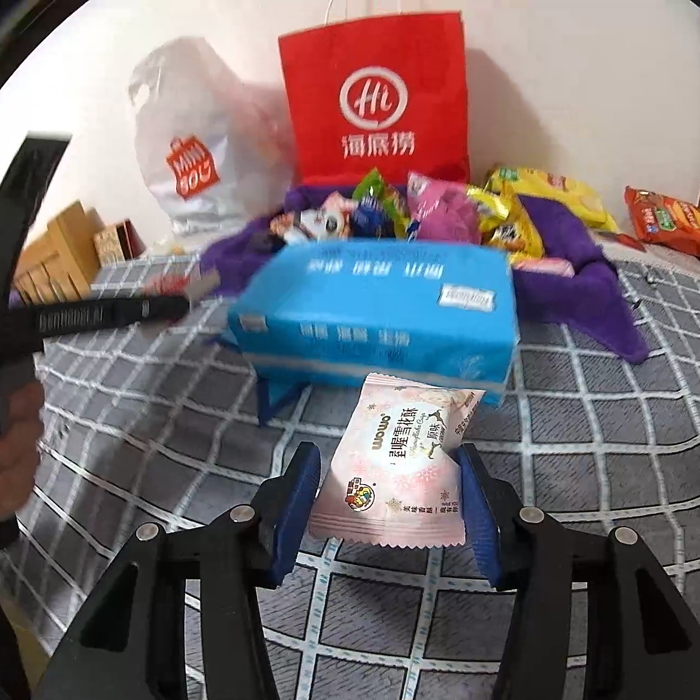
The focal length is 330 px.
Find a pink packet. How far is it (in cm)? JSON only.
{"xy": [391, 487], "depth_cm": 10.2}
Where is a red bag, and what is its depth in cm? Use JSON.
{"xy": [376, 88], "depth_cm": 29.5}
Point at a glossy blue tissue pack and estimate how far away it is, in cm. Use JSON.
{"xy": [334, 312], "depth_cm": 16.0}
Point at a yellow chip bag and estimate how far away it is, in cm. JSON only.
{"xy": [579, 197], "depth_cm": 34.8}
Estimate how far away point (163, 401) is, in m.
0.198
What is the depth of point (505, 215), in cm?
25.5
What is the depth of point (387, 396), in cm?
13.2
